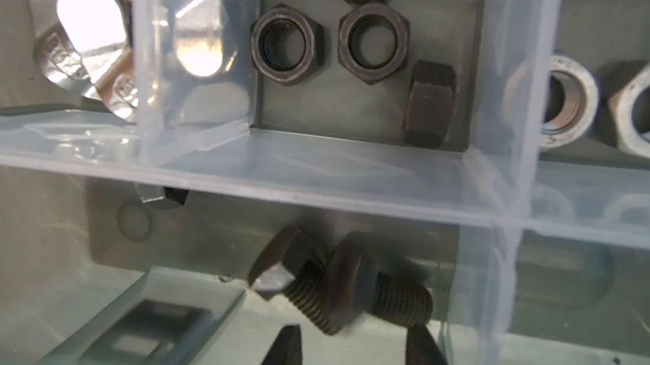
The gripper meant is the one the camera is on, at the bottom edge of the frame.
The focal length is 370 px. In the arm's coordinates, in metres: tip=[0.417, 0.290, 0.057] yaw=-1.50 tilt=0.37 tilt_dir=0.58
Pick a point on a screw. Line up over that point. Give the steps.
Screw: at (363, 288)
Where the gripper would land: (361, 296)
Offset right in the image ≈ 0.000 m
Offset up in the image ≈ 0.001 m
Image right, in the arm's axes = (cos(yaw), sin(yaw)) = (cos(-1.50), sin(-1.50)) = (0.071, -0.997)
Image up, in the arm's axes = (-sin(yaw), cos(yaw)) = (0.997, 0.071)
Move = offset right * image right + offset up * image up = 0.000 * (0.071, -0.997) + 0.001 * (0.997, 0.071) = (0.001, 0.000) m
New position = tip + move = (0.417, 0.290) + (0.001, 0.000) = (0.418, 0.290) m
Distance to move = sqrt(0.001^2 + 0.000^2) = 0.001 m
Lined up to begin with (within 0.02 m)? 0.001 < 0.02, so yes
